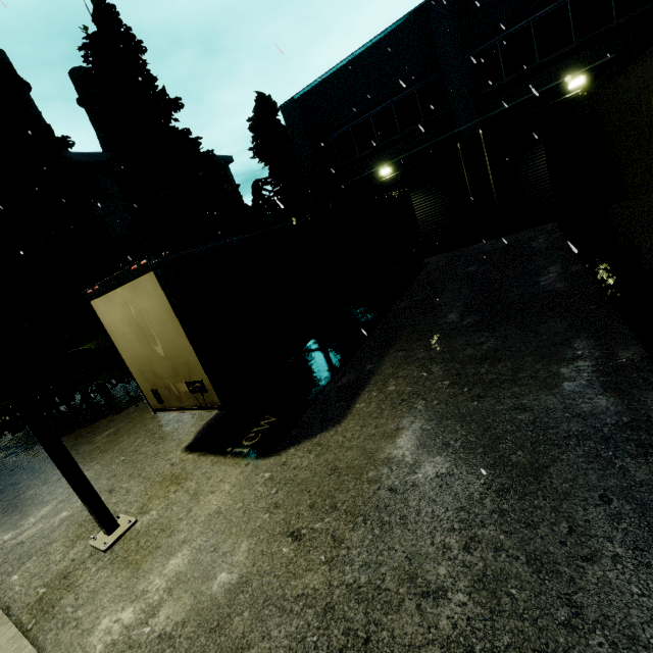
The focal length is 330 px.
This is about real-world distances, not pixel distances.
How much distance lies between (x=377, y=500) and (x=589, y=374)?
339cm

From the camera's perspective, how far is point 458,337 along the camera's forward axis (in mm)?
7090

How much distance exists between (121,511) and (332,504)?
3.99m

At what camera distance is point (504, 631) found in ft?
7.71

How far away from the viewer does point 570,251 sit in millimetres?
9703

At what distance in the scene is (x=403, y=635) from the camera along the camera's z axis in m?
2.54

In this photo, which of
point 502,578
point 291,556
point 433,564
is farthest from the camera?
point 291,556

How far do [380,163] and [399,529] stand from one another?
17078 mm

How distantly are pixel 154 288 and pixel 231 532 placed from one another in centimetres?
348

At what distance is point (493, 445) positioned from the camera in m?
3.97

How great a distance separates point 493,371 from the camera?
5.40m

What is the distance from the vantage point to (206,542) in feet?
13.8

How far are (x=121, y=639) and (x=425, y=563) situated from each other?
127 inches

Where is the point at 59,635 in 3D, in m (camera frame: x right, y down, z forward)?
(-3.07, 3.56, 3.76)

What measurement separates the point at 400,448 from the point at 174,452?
4.96 m

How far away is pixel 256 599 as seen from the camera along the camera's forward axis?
3248 mm

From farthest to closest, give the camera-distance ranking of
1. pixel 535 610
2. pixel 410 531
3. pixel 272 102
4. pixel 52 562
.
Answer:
pixel 272 102
pixel 52 562
pixel 410 531
pixel 535 610

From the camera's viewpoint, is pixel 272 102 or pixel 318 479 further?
pixel 272 102

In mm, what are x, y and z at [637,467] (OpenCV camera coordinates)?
(2936, 1336, 3086)

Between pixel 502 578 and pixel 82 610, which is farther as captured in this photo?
pixel 82 610

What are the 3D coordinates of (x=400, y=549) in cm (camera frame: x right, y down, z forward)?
(72, 218, 319)

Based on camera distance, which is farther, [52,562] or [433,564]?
[52,562]

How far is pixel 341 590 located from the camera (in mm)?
3033
